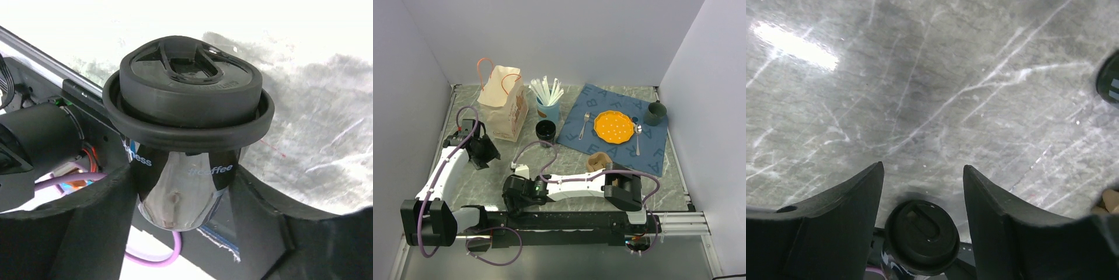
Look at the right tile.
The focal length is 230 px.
Planning a pinch grasp on the lid seen at (921, 236): how wide is it?
(A) 8.7 cm
(B) 18.3 cm
(C) 4.2 cm

A

Tell me the distance between the camera and the lid seen at (921, 236).
(A) 14.0 cm
(B) 24.8 cm
(C) 7.9 cm

B

